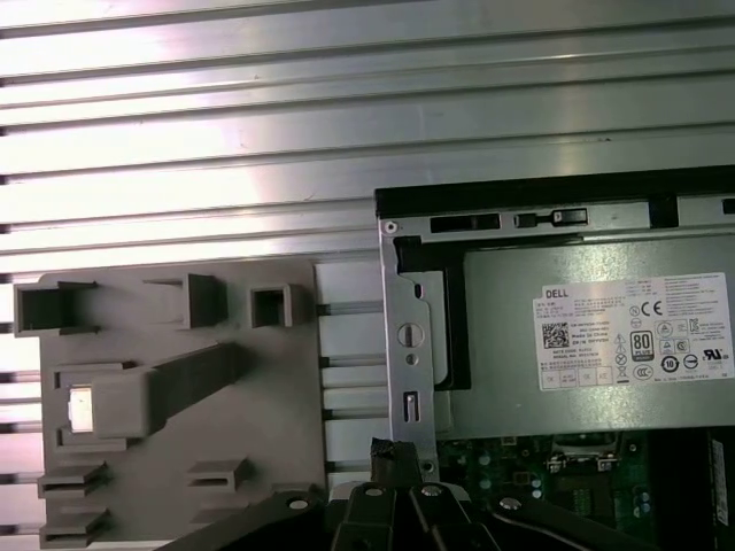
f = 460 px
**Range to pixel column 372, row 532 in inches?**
3.5 inches.

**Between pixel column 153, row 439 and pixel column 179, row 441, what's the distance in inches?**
0.8 inches.

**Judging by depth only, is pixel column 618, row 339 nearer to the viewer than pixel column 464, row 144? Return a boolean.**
True

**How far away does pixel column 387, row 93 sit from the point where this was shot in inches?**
13.8 inches.

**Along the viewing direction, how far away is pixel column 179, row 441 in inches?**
13.6 inches.

